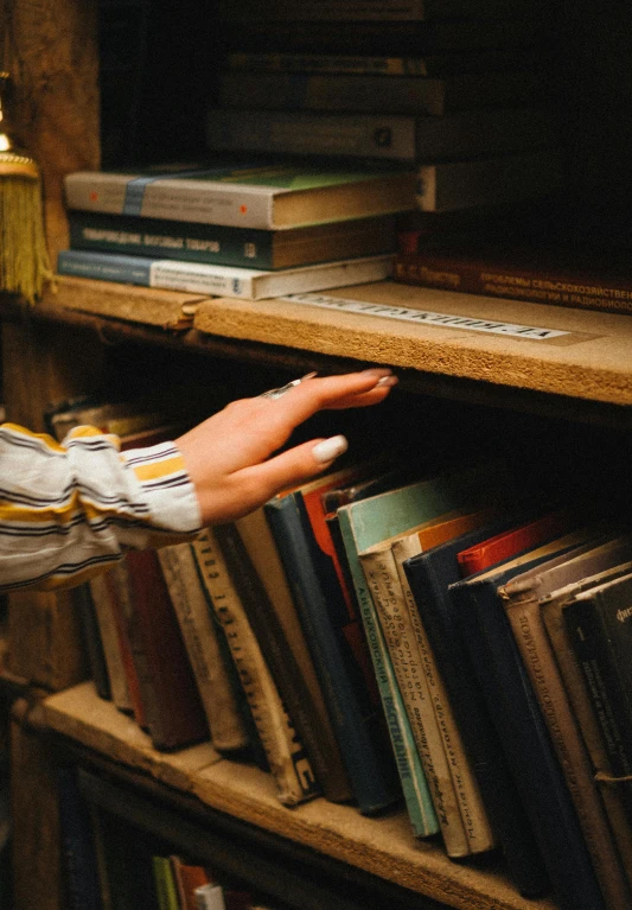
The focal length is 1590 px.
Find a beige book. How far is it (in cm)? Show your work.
Position in the image: (426, 675)
Opposite edges: (397, 535), (468, 851)
Apparent size = √((468 - 397)² + (851 - 535)²) = 324 px
True size ≈ 19.7 cm
Depth = focal length · true size / apparent size = 1590 · 19.7 / 324 = 96.7 cm
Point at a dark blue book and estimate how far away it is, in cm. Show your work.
Position in the image: (476, 707)
Opposite edges: (433, 547), (525, 896)
Apparent size = √((525 - 433)² + (896 - 547)²) = 361 px
True size ≈ 21.4 cm
Depth = focal length · true size / apparent size = 1590 · 21.4 / 361 = 94.3 cm
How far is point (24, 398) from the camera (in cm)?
123.7
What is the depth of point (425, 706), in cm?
97.2
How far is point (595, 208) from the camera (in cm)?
118.8
